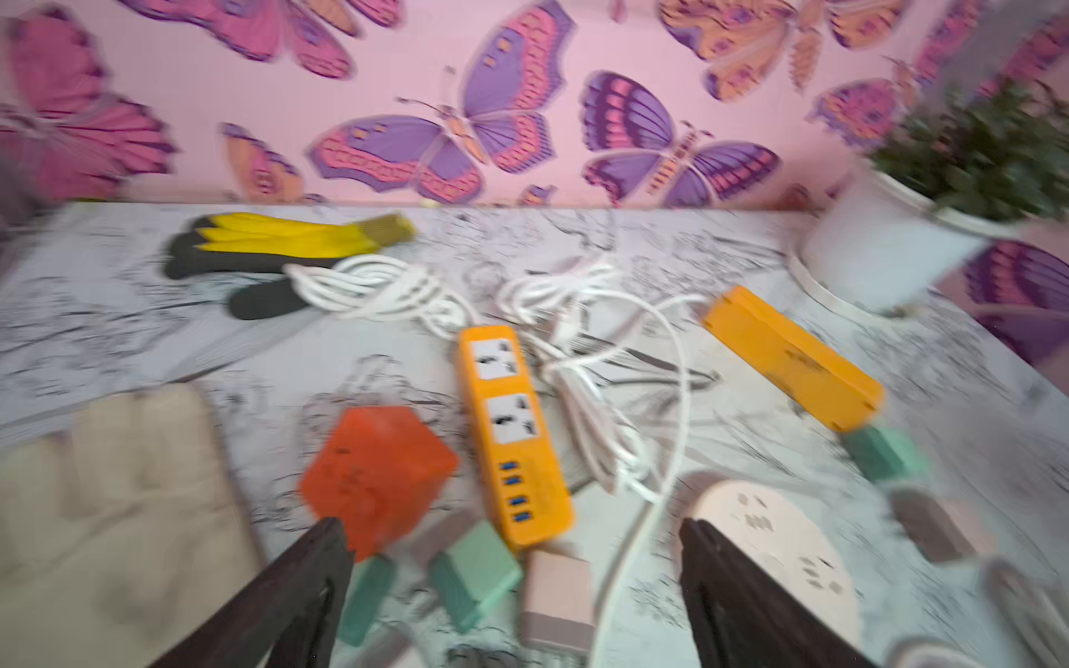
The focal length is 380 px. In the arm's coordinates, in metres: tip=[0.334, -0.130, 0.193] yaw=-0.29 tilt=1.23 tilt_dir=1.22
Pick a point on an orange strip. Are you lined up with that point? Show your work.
Orange strip: at (509, 438)
Going straight down, the gripper lands at: (472, 631)
Gap right in the image ≈ 0.017 m
Gap up in the image ≈ 0.102 m
Image right, in the arm's axes = (cos(yaw), sin(yaw)) = (cos(-0.29), sin(-0.29)) = (0.958, -0.286)
Image up, in the arm's axes = (-sin(yaw), cos(yaw)) = (0.286, 0.958)
Move = gap right × image right + gap up × image up = 0.017 × (0.958, -0.286) + 0.102 × (0.286, 0.958) = (0.045, 0.093) m
Target = tip + move = (0.334, -0.130) + (0.045, 0.093) = (0.379, -0.037) m
Length of the move = √(0.045² + 0.093²) = 0.103 m
Lined up (within 0.02 m)? 0.103 ≥ 0.02, so no
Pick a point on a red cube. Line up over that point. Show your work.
Red cube: at (375, 471)
Going straight down, the gripper lands at: (472, 631)
Gap right in the image ≈ -0.063 m
Gap up in the image ≈ 0.061 m
Image right, in the arm's axes = (cos(yaw), sin(yaw)) = (cos(-0.29), sin(-0.29)) = (0.958, -0.286)
Image up, in the arm's axes = (-sin(yaw), cos(yaw)) = (0.286, 0.958)
Move = gap right × image right + gap up × image up = -0.063 × (0.958, -0.286) + 0.061 × (0.286, 0.958) = (-0.043, 0.076) m
Target = tip + move = (0.334, -0.130) + (-0.043, 0.076) = (0.291, -0.054) m
Length of the move = √((-0.043)² + 0.076²) = 0.087 m
Lined up already (within 0.02 m)? 0.087 ≥ 0.02, so no
